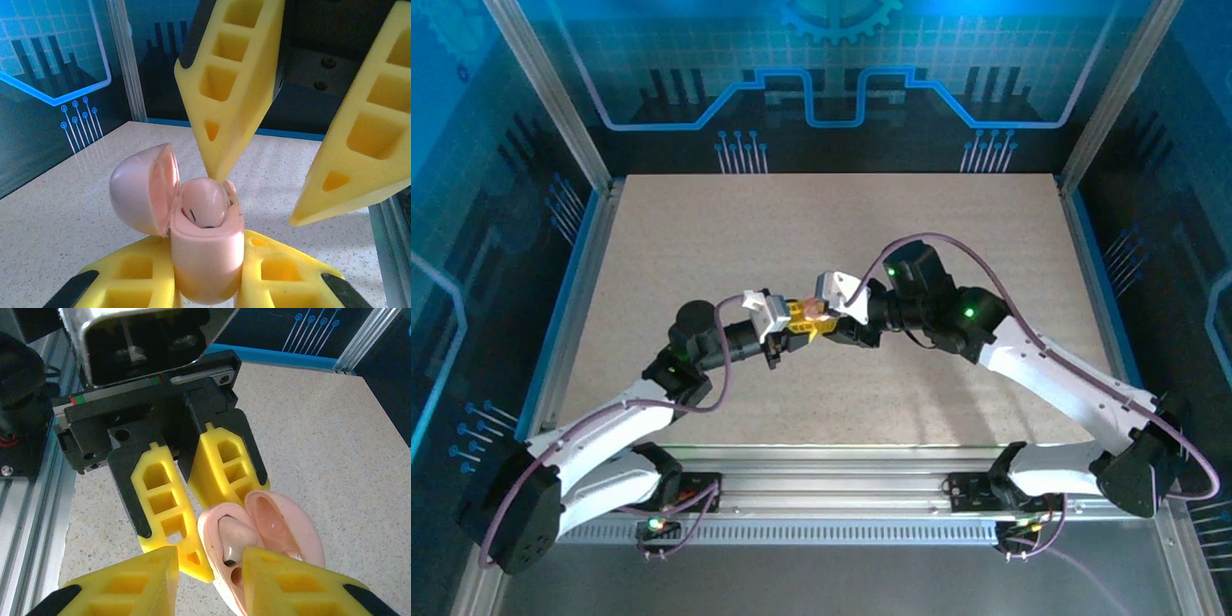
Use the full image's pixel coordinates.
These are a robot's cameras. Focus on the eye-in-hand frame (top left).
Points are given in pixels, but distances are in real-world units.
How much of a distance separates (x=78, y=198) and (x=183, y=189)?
51.6 centimetres

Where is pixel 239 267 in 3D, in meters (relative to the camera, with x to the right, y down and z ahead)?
(0.009, 0.029, 0.064)

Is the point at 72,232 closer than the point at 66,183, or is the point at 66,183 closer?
the point at 72,232

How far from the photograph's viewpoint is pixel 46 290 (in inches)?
13.46

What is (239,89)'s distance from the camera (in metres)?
0.073

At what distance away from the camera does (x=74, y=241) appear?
0.417 m

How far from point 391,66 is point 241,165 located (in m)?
0.522

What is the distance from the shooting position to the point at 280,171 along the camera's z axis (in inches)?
21.35

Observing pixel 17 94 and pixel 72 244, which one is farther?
pixel 17 94

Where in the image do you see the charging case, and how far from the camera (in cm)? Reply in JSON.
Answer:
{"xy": [207, 257], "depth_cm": 5.9}

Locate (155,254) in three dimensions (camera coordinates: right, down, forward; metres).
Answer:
(-0.014, 0.028, 0.068)

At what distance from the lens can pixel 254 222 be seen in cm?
42.3

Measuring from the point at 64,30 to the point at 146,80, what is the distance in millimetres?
277

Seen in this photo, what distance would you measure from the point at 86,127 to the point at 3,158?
8.96 inches

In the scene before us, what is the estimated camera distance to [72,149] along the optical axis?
0.689 meters

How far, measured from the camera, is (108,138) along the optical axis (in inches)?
29.91

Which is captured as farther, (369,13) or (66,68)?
(66,68)

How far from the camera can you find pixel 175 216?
0.222 feet
